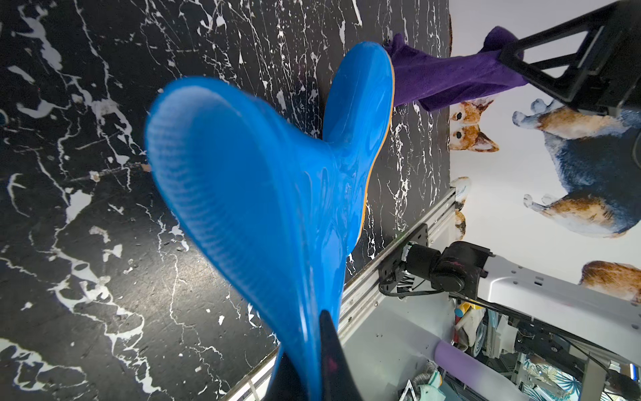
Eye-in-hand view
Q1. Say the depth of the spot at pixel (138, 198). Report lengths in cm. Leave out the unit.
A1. 18.8

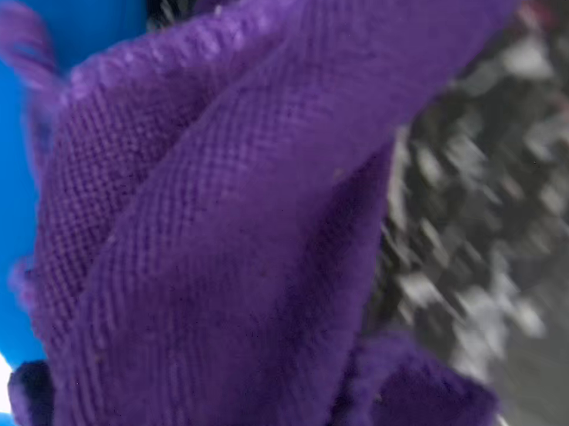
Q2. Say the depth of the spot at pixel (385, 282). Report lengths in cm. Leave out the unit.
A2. 11.2

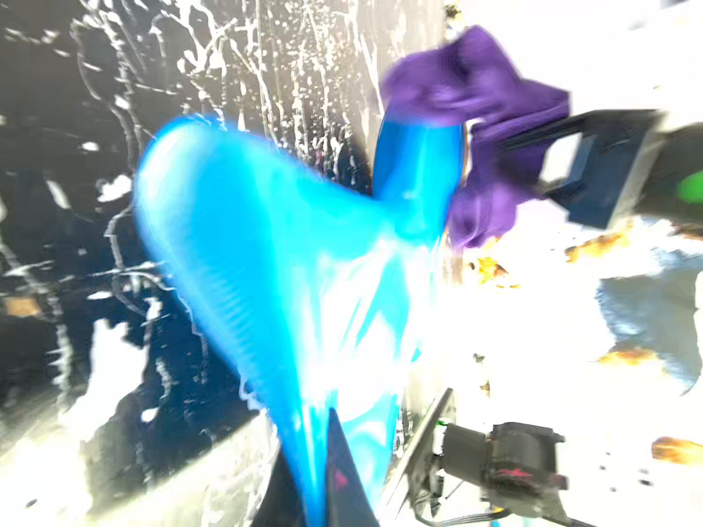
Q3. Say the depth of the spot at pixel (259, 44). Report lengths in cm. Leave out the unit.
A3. 18.1

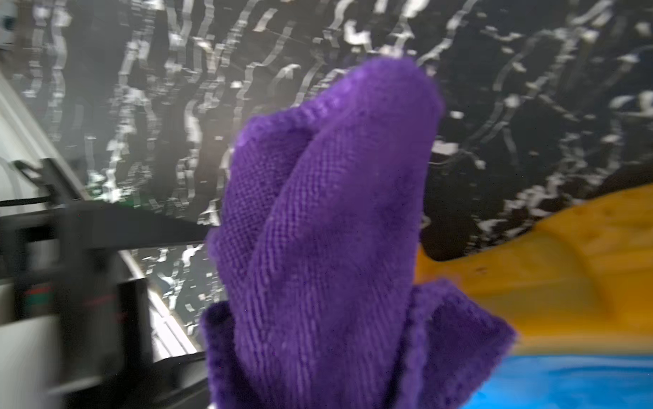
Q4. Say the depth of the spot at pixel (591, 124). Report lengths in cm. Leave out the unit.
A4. 12.1

